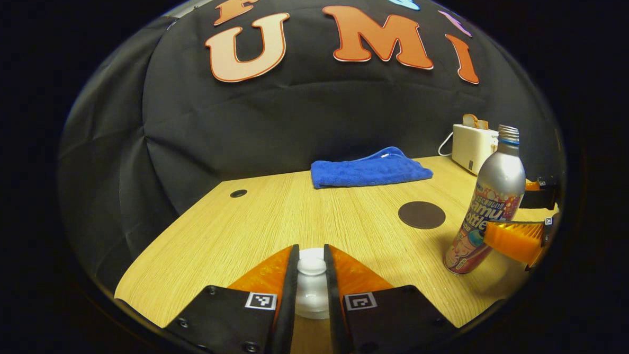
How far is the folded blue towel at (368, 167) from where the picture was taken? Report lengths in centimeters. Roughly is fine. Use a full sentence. Looking through the camera, the folded blue towel at (368, 167) is about 47 centimeters away.
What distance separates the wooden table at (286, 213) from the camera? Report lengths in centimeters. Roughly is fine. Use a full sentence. The distance from the camera to the wooden table at (286, 213) is 36 centimeters.
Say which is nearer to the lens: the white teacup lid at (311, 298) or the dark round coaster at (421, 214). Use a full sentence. Checking the white teacup lid at (311, 298) against the dark round coaster at (421, 214), the one with less depth is the white teacup lid.
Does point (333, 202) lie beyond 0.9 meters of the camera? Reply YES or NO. NO.
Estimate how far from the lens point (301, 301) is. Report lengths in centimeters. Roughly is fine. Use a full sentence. Relative to the camera, point (301, 301) sits at a depth of 8 centimeters.
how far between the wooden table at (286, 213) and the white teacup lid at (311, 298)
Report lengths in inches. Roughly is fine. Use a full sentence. A string stretched from the wooden table at (286, 213) to the white teacup lid at (311, 298) would measure 11 inches.
